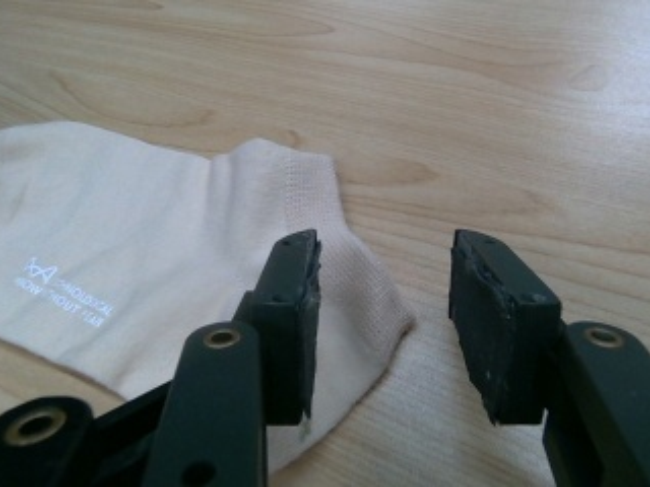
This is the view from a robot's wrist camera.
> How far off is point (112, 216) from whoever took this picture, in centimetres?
16.0 centimetres.
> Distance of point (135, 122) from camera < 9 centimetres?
No.
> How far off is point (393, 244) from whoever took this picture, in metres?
0.131 metres.
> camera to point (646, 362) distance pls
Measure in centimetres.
6.0 centimetres.
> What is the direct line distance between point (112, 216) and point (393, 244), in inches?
3.9 inches.
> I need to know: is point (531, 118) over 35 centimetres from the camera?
No.
